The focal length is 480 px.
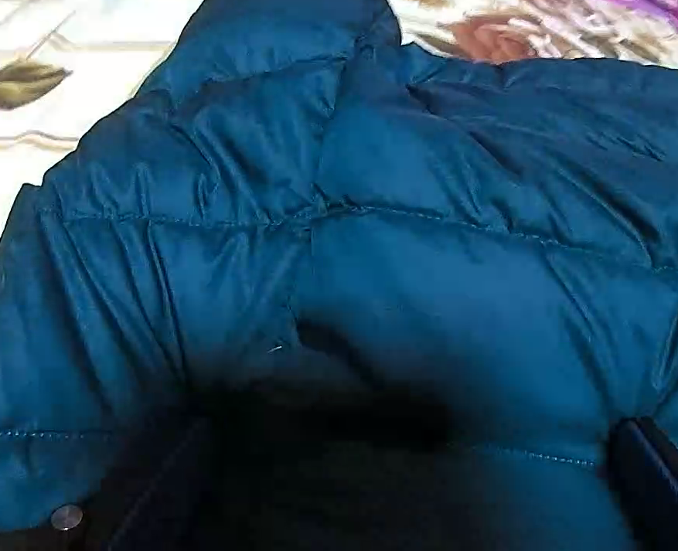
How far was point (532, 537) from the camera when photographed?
0.085 m

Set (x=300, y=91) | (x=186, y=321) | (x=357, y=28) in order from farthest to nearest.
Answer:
(x=357, y=28) → (x=300, y=91) → (x=186, y=321)

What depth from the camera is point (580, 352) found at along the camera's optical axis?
0.100 metres

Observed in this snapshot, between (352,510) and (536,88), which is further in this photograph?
(536,88)

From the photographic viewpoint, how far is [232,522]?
9.5 cm

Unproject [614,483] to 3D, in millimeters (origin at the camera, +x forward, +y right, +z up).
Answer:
(92, 64, -50)

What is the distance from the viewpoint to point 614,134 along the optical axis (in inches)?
5.48

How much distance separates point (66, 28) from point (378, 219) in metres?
0.319

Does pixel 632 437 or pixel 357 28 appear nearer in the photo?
pixel 632 437

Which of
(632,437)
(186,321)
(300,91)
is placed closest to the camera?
(632,437)

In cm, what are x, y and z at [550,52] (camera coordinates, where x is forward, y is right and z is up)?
(32.9, 16.4, 18.4)

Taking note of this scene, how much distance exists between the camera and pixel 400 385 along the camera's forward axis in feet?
0.350

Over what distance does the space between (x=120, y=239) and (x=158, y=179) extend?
18 mm

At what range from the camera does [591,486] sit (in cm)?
9.3

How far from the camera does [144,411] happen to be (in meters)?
0.105

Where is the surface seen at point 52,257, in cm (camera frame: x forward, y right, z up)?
(10.7, -7.4, 0.5)

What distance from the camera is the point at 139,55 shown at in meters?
0.261

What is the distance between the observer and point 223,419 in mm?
112

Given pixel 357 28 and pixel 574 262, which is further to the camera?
pixel 357 28

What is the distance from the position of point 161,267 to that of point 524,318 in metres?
0.086

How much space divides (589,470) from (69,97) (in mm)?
299

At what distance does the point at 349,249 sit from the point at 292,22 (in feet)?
0.299

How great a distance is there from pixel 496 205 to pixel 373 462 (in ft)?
0.222
